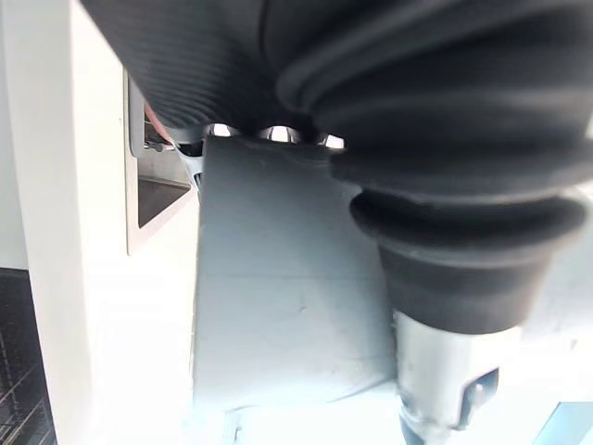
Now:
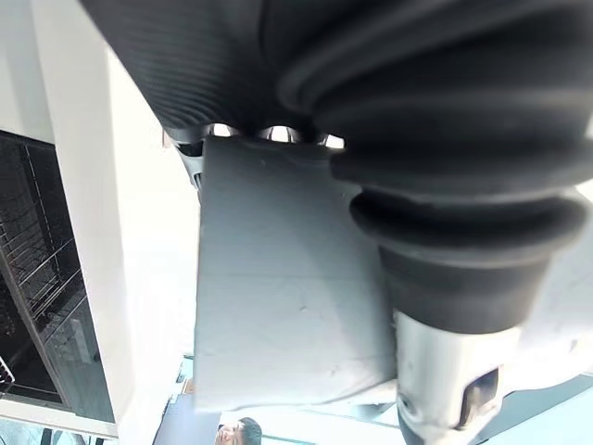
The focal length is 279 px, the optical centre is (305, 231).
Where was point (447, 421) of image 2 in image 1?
moved
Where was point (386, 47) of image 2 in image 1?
on the gripper
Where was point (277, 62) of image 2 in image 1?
on the gripper
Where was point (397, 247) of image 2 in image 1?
on the gripper
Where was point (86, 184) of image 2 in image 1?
[53, 309]
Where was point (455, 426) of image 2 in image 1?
moved
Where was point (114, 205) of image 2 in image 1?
[77, 329]
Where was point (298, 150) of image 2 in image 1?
on the gripper
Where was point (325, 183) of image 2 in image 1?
moved
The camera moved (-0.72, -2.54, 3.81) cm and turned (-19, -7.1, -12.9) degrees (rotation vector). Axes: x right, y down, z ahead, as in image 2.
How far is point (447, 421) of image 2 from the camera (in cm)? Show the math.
Same point in image 1: it moved, so can't triangulate
Depth by eye ~ 6.9 cm
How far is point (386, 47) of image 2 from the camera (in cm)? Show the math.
Same point in image 1: it moves with the camera, so can't triangulate
Depth by eye ~ 4.8 cm
